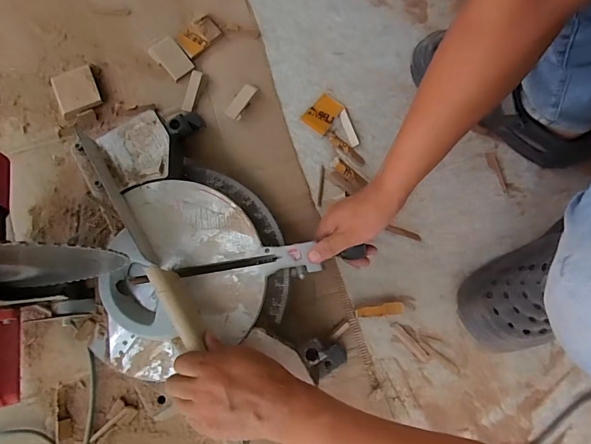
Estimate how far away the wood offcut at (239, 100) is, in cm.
63.0
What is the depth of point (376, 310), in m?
0.563
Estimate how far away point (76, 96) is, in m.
0.627
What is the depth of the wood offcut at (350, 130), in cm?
62.9
